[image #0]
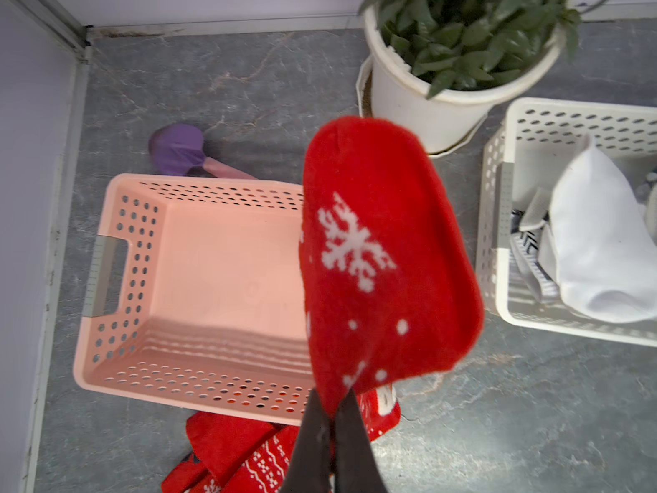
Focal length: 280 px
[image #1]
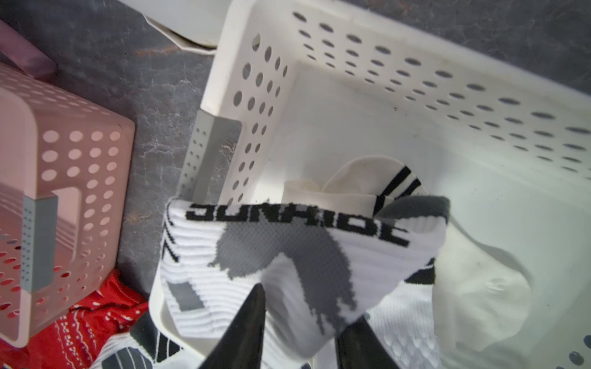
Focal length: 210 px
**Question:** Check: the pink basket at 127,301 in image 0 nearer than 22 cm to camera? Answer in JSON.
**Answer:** {"result": false}

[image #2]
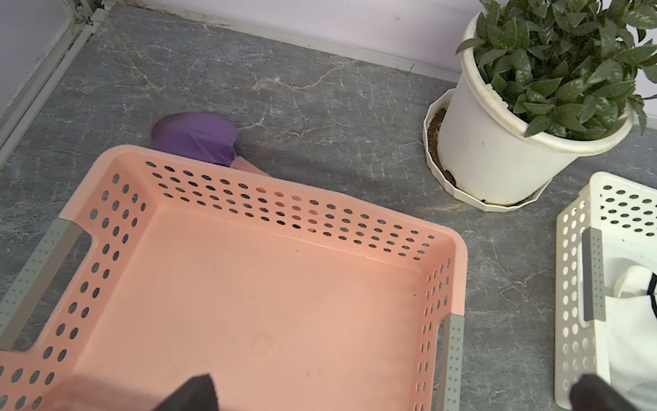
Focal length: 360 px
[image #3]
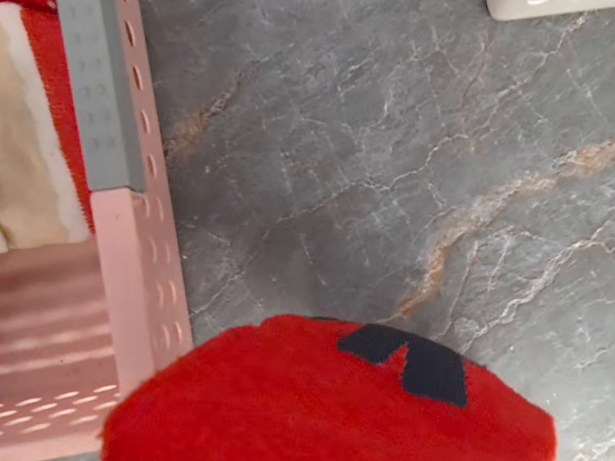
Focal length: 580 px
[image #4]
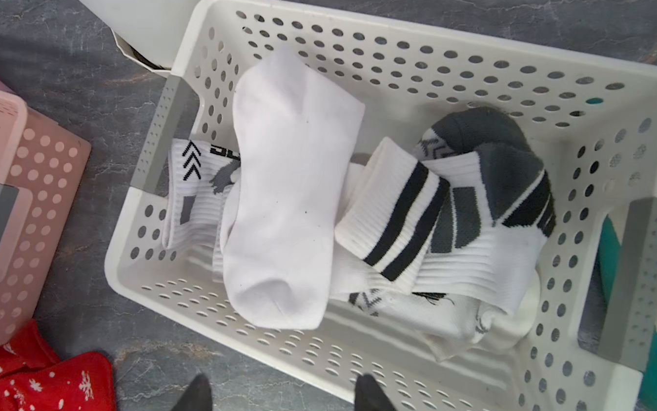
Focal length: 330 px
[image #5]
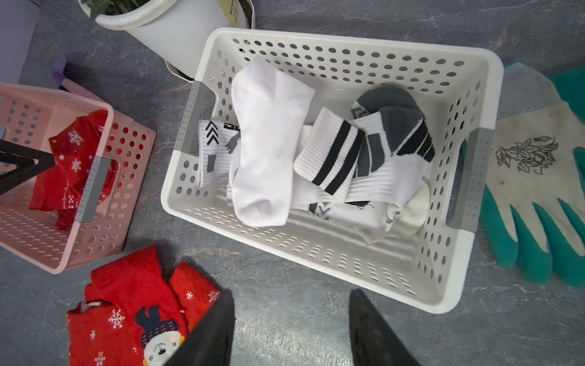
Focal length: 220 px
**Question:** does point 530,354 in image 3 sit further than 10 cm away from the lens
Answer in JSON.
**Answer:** {"result": true}

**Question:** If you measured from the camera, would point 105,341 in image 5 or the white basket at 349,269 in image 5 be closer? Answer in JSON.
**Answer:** {"result": "white basket at 349,269 in image 5"}

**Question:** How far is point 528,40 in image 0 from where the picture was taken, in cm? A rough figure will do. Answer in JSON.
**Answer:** {"result_cm": 21}

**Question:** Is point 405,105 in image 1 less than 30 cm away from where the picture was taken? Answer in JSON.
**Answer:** {"result": true}

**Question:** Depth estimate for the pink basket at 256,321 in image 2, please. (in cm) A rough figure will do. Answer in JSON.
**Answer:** {"result_cm": 34}

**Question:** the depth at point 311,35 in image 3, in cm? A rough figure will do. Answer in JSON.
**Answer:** {"result_cm": 25}

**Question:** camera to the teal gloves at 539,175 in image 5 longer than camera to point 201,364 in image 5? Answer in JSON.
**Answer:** {"result": true}

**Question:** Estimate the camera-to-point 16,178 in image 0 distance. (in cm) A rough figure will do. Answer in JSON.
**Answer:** {"result_cm": 39}

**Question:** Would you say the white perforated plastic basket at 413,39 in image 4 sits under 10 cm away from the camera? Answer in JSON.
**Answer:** {"result": false}

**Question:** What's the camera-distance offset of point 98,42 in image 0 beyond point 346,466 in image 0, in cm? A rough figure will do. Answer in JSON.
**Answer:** {"result_cm": 35}

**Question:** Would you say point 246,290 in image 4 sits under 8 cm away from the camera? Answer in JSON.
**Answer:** {"result": false}

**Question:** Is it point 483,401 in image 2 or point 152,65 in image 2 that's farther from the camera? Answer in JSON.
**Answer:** {"result": "point 152,65 in image 2"}

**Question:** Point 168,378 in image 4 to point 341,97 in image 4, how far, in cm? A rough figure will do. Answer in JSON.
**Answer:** {"result_cm": 26}

